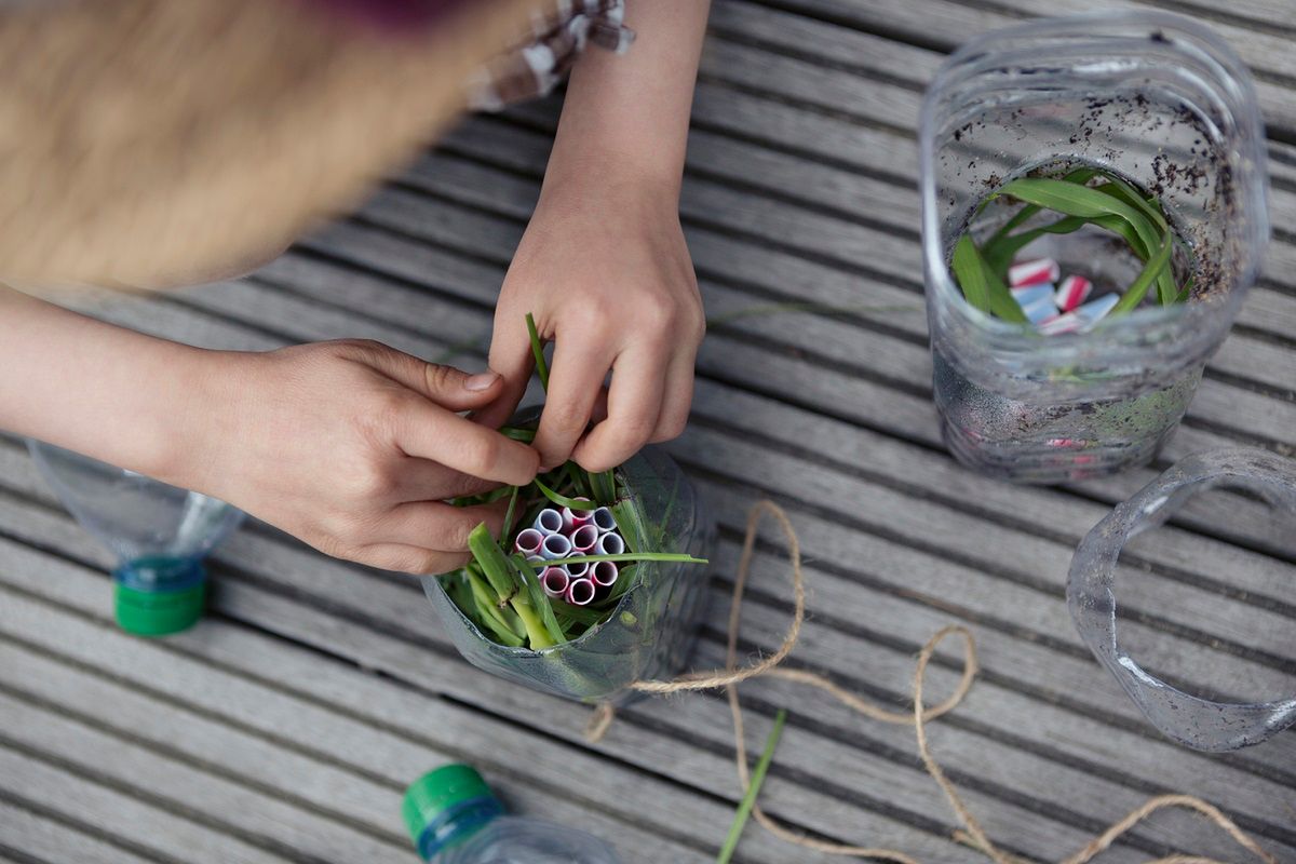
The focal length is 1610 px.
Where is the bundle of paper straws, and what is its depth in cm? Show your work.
Pixel: (569, 544)
Endpoints: (534, 521), (613, 584)
Size in the image = sqrt((613 - 534)^2 + (584 - 521)^2) = 101 px
Physical size: about 3.1 cm
Distance from the camera = focal length * physical size / size in the image = 1610 * 3.1 / 101 = 49.4 cm
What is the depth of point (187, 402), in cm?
48.4
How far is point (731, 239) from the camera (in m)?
0.585
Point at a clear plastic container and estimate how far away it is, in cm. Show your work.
Pixel: (1136, 136)
Endpoints: (1043, 482), (1129, 15)
Size in the image = sqrt((1129 - 1043)^2 + (482 - 15)^2) = 475 px
Physical size: about 14.5 cm
Distance from the camera = focal length * physical size / size in the image = 1610 * 14.5 / 475 = 49.1 cm
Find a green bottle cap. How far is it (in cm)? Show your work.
Pixel: (442, 797)
Endpoints: (402, 815), (481, 779)
Size in the image = sqrt((481 - 402)^2 + (815 - 779)^2) = 87 px
Physical size: about 3.0 cm
Distance from the camera = focal length * physical size / size in the image = 1610 * 3.0 / 87 = 55.5 cm
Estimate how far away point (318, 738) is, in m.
0.589
